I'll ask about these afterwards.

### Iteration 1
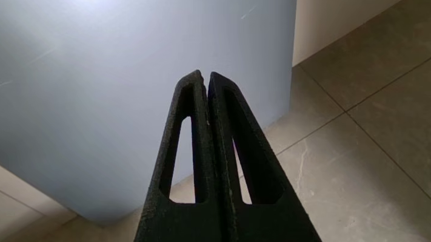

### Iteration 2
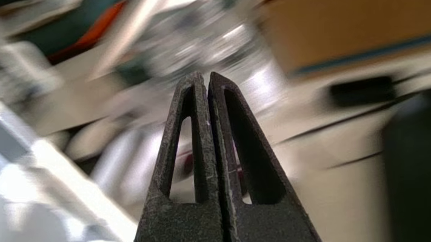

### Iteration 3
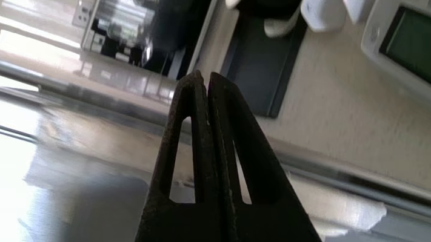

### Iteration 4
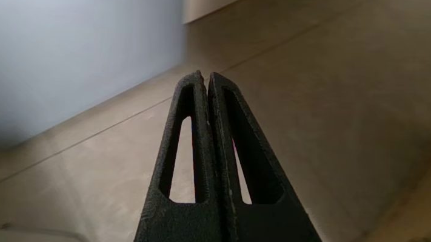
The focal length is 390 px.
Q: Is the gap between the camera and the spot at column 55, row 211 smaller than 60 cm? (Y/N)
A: N
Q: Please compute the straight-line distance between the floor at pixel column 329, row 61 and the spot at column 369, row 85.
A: Roughly 14.2 cm
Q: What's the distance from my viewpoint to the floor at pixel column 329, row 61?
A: Roughly 129.2 cm
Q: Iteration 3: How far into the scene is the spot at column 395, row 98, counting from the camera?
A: Roughly 38.1 cm
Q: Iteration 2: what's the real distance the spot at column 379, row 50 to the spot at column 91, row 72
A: Roughly 77.6 cm
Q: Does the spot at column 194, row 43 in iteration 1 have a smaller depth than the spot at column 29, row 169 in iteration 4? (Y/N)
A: Y
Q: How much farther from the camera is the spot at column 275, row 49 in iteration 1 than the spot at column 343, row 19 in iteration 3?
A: 35.1 cm
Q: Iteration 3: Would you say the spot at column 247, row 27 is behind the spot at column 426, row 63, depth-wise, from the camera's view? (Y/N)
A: Y
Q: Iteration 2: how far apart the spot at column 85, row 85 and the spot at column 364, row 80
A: Roughly 74.1 cm
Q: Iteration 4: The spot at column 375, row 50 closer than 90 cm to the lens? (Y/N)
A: N
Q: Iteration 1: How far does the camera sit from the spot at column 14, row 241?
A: Roughly 102.2 cm
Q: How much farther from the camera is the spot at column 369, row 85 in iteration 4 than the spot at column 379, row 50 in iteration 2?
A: 71.0 cm
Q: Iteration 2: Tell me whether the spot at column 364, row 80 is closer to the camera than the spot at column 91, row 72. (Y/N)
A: Y
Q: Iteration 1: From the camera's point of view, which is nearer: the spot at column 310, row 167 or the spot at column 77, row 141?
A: The spot at column 77, row 141
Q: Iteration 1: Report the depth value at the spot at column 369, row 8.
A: Roughly 108.8 cm
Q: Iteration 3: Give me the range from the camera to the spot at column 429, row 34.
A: Roughly 30.6 cm
